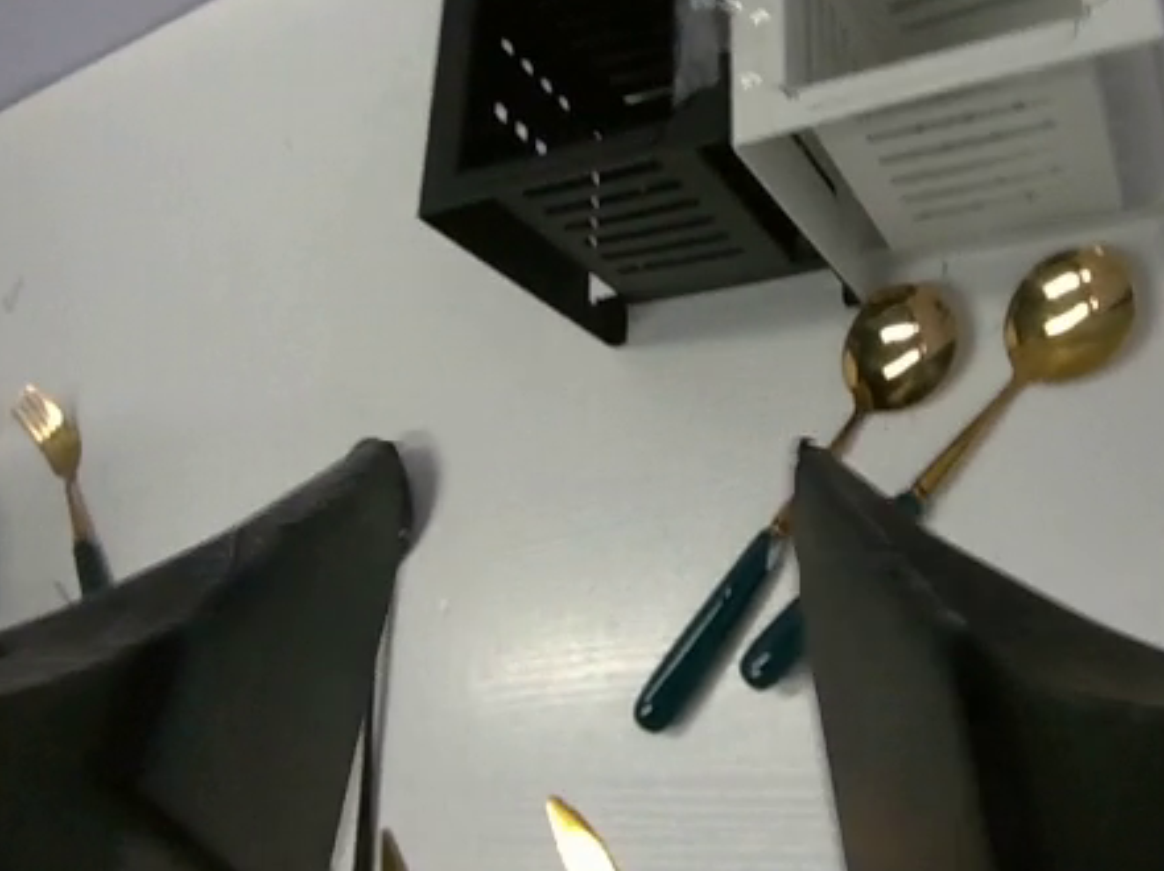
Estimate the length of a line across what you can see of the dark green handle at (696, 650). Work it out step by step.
True size: about 8.0 cm
Endpoints: (646, 726), (775, 533)
Apparent size = sqrt((775 - 646)^2 + (726 - 533)^2) = 232 px
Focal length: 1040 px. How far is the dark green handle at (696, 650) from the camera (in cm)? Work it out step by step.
Depth = focal length * true size / apparent size = 1040 * 8.0 / 232 = 35.9 cm
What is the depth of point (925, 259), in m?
0.371
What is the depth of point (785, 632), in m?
0.347
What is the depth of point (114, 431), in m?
0.558
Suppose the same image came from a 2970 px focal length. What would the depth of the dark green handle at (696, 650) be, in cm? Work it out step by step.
Depth = focal length * true size / apparent size = 2970 * 8.0 / 232 = 102.4 cm
